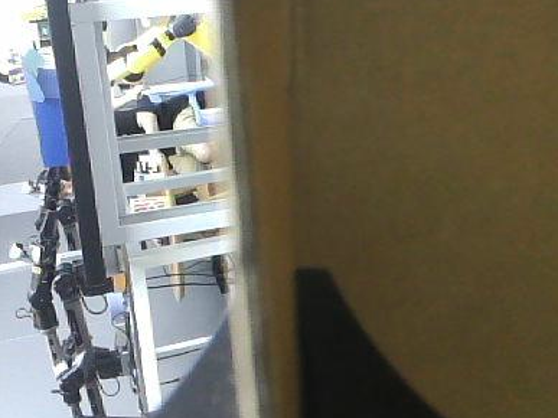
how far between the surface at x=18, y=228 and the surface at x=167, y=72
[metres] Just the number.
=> 1.5
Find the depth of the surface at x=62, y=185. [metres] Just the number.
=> 2.0
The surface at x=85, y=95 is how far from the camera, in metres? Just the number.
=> 1.5
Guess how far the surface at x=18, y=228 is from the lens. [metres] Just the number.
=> 4.5
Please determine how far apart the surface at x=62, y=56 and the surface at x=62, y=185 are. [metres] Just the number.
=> 0.6
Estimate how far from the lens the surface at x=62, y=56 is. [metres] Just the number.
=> 1.5
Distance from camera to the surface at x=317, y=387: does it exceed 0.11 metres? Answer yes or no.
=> no
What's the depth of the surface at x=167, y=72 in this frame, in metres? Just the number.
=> 3.7
